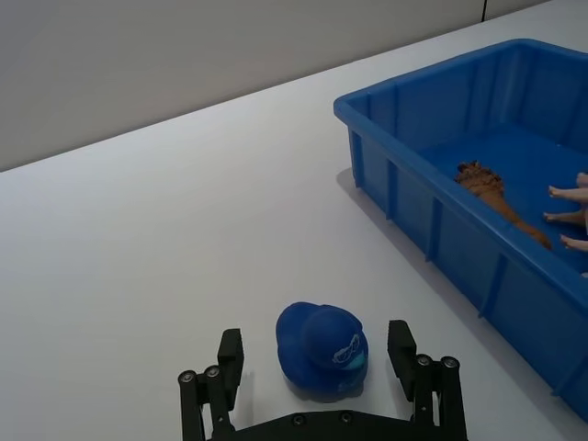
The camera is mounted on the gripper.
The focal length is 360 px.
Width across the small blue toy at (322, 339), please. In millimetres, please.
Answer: 46 mm
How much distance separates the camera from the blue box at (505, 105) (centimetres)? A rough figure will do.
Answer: Somewhere near 31 cm.
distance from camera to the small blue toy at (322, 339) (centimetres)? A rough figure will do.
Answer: Looks like 17 cm.
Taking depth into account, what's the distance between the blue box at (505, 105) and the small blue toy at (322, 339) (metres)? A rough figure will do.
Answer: About 0.27 m apart.
